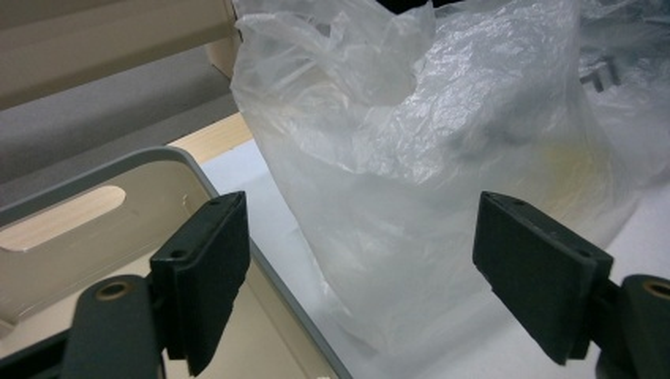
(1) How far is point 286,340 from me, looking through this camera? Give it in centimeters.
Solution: 23.0 centimeters
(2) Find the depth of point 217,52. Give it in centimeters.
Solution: 196.0 centimeters
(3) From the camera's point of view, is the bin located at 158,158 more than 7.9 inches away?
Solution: Yes
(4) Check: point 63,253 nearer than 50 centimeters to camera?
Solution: Yes
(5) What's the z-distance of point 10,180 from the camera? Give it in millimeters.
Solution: 1492 millimeters
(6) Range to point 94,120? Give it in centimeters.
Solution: 179.4 centimeters
